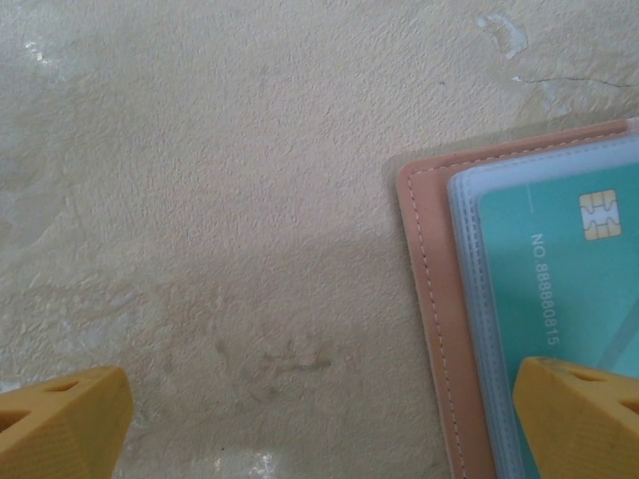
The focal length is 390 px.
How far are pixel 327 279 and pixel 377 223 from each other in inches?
0.81

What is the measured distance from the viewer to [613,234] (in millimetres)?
93

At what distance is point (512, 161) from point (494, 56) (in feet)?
0.110

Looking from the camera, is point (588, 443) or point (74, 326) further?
point (74, 326)

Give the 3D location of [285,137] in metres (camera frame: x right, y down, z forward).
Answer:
(-0.008, -0.027, 0.107)

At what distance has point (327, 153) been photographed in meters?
0.107

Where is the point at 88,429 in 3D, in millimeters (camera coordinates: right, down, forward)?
(-47, 40, 79)

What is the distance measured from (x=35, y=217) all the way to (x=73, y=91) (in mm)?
37

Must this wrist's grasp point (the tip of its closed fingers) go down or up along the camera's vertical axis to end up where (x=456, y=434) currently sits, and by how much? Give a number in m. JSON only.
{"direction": "down", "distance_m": 0.019}

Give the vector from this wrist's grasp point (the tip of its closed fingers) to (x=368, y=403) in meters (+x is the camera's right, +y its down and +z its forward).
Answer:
(0.014, 0.011, 0.011)

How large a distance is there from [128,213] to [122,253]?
11mm

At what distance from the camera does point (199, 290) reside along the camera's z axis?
10.6cm

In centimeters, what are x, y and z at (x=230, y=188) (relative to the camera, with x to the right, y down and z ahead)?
(-2.3, -1.3, 10.7)

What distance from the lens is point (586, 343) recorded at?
0.302 ft

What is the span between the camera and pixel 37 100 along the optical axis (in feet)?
0.357

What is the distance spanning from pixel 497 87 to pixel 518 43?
0.014 m

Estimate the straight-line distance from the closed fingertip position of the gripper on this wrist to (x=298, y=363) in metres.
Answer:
0.013

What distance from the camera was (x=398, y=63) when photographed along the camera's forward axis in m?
0.107

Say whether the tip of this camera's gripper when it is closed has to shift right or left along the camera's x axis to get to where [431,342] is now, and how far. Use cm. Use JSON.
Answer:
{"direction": "right", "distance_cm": 3.1}

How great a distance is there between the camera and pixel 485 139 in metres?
0.106

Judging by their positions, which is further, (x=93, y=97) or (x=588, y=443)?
(x=93, y=97)

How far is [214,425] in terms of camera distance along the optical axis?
0.105 m

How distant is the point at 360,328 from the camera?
105 millimetres

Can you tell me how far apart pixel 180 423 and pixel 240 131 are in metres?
0.082
